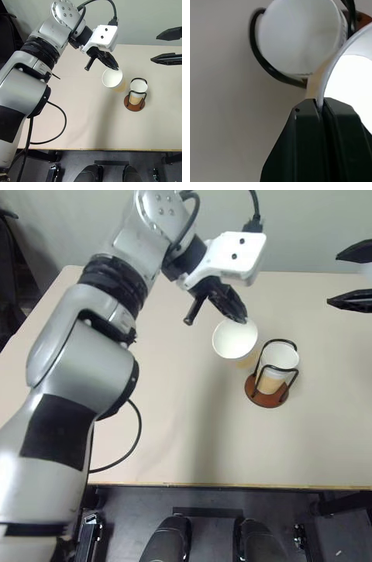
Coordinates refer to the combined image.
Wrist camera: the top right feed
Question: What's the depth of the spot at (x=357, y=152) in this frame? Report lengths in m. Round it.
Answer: 0.07 m.

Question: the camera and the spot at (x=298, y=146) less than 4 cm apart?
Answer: No.

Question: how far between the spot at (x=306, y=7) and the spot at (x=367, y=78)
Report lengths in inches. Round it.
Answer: 4 in.

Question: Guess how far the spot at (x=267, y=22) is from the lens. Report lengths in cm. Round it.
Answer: 26 cm.

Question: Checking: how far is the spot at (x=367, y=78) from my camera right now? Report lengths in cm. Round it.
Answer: 16 cm.

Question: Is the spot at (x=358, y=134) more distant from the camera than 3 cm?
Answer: Yes.

